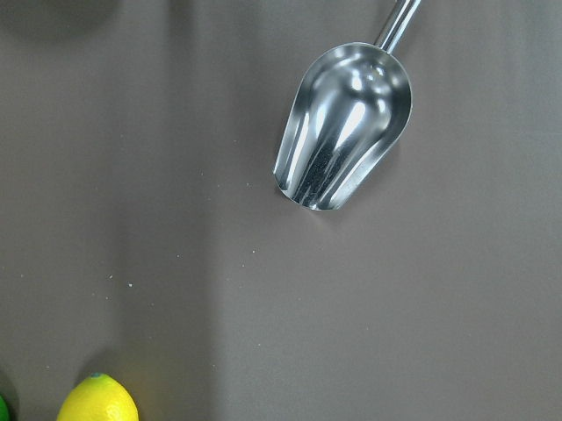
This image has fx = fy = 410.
<question>Along the viewing direction, how far away is the spot at pixel (482, 303)? Tell me briefly.</question>
<answer>389 millimetres, roughly.</answer>
<question>How far off is the spot at pixel (107, 235) from whoever took this picture? Answer in a sentence.</question>
<answer>I'd estimate 379 millimetres.</answer>
<question>What distance is the spot at pixel (410, 357) from the camera at? Tell me briefly.</question>
<answer>Roughly 387 millimetres from the viewpoint.</answer>
<question>Please compute the straight-line distance between the spot at pixel (354, 157) and the spot at pixel (482, 303). Tell me briefly.</question>
<answer>Best guess: 189 millimetres.</answer>
<question>I want to know how far the spot at pixel (139, 408) is from the camera. Answer in a sentence.</question>
<answer>The depth is 379 millimetres.</answer>
<question>depth from camera for the spot at pixel (354, 157)
Answer in a sentence.</question>
<answer>It's roughly 361 millimetres from the lens.</answer>
<question>Depth reading at the spot at pixel (131, 338)? Tell me briefly.</question>
<answer>Looks like 379 millimetres.</answer>
